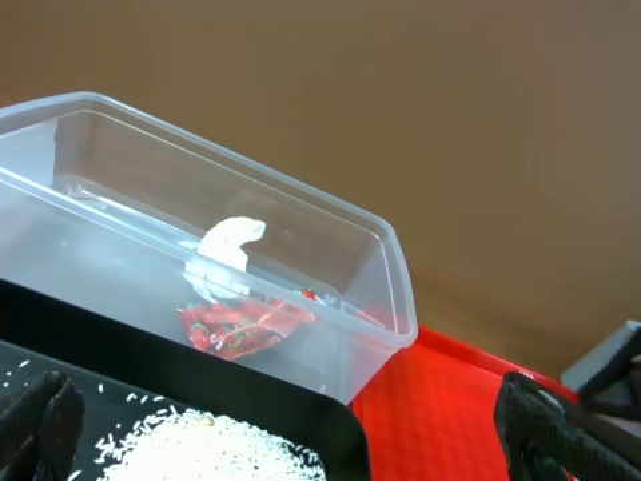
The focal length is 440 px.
How far off is the point at (x=229, y=247) from whoever took this picture? I need it in cm. Roughly is fine.
Answer: 37
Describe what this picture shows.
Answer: A clear plastic tub holding a white item and a red wrapper sits next to a black tray of small white grains and a red surface, with dark gripper fingers at the edges.
From where the camera stands, is the red wrapper at (x=242, y=325) or the spot at (x=230, y=158) closer?
Answer: red wrapper at (x=242, y=325)
What's the depth to the point at (x=210, y=448)? I need it in cm. Roughly is fine.
Answer: 26
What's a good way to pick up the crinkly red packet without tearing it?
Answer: Pinch it gently, without pulling.
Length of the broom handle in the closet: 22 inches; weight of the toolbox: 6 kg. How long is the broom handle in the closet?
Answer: The broom handle in the closet is 22 inches long.
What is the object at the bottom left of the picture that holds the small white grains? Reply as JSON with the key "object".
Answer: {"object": "black tray"}
